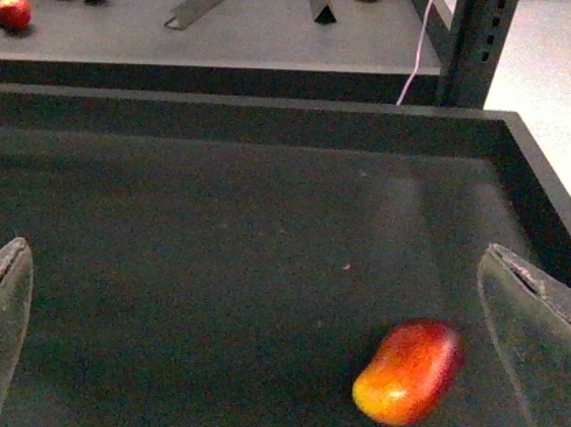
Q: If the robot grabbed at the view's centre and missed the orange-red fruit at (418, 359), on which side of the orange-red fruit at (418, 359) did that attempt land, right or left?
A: left
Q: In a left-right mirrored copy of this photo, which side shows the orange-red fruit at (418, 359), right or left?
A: left
